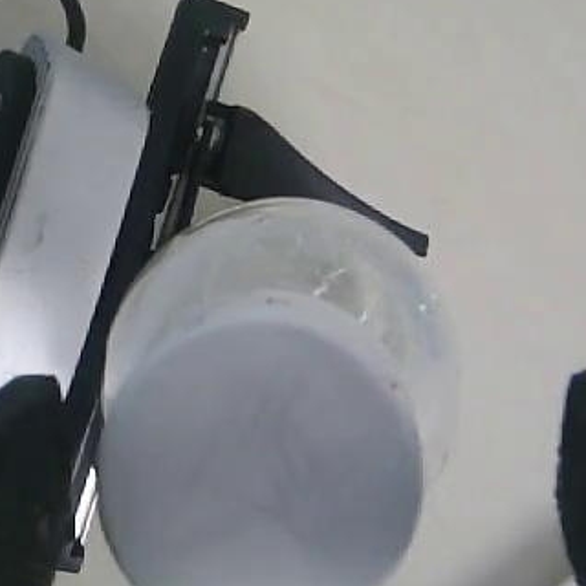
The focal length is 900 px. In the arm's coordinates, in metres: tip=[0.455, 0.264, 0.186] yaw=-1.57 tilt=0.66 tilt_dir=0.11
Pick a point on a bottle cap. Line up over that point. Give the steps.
Bottle cap: pixel (268, 491)
Going straight down, the gripper lands at: (319, 439)
Gap right in the image ≈ -0.006 m
Gap up in the image ≈ -0.006 m
Image right, in the arm's axes = (cos(yaw), sin(yaw)) = (cos(-1.57), sin(-1.57)) = (0.001, -1.000)
Image up, in the arm's axes = (-sin(yaw), cos(yaw)) = (1.000, 0.001)
Move = gap right * image right + gap up * image up = -0.006 * (0.001, -1.000) + (-0.006) * (1.000, 0.001) = (-0.006, 0.006) m
New position = tip + move = (0.455, 0.264) + (-0.006, 0.006) = (0.449, 0.270) m
Distance to move = sqrt((-0.006)^2 + 0.006^2) = 0.008 m
Lined up before the move (within 0.02 m)? 0.008 < 0.02, so yes
